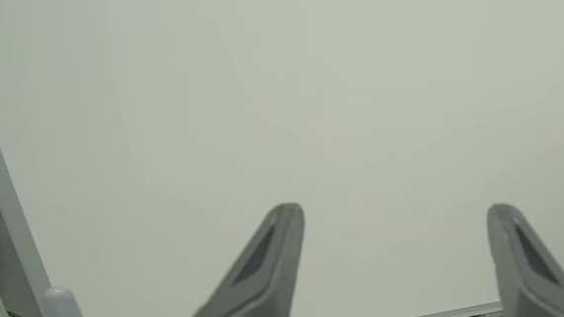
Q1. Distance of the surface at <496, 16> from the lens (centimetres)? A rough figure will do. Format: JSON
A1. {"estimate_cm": 63}

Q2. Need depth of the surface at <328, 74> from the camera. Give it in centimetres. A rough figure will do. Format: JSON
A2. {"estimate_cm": 67}

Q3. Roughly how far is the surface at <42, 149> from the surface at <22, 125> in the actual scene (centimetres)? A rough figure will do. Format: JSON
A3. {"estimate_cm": 4}

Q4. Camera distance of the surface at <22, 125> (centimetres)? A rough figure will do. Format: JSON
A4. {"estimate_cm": 72}

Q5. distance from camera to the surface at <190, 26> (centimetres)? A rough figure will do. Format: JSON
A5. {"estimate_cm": 66}

